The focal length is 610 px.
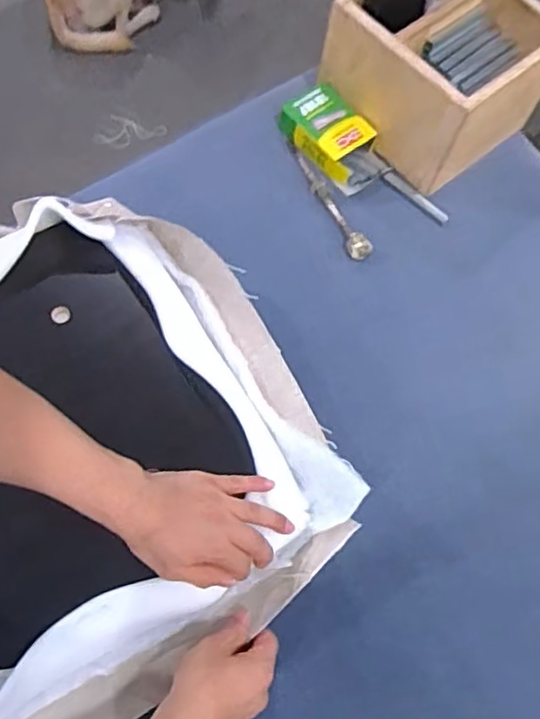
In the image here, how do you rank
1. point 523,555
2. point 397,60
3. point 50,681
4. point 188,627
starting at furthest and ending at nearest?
point 397,60 > point 523,555 > point 188,627 > point 50,681

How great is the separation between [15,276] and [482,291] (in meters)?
0.571

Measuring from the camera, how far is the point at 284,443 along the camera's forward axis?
657 millimetres

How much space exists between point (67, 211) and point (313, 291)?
31.3 centimetres

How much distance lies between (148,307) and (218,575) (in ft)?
1.044

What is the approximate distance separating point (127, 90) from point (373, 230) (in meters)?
1.515

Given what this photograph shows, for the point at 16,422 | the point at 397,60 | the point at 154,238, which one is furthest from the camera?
the point at 397,60

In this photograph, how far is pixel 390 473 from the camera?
712 mm

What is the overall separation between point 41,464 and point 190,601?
0.218 m

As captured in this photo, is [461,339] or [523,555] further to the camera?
[461,339]

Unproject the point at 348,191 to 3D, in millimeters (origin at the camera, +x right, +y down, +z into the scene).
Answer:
(97, -211, 879)

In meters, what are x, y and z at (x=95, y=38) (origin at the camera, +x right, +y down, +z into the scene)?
(-0.555, -0.971, 2.066)

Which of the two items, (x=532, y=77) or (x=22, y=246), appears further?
(x=532, y=77)

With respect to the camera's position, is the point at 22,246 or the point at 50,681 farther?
the point at 22,246

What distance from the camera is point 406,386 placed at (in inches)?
30.29

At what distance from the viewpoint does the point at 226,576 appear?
1.868 feet

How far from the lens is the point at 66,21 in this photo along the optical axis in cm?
200.6

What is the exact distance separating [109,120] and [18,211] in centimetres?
137.5

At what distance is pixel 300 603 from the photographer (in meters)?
0.643

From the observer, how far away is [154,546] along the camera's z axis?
1.717ft

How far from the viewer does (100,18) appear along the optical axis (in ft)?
6.794

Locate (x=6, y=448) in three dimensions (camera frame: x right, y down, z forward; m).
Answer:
(-0.202, 0.068, 0.445)

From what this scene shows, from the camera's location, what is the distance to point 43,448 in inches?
18.26
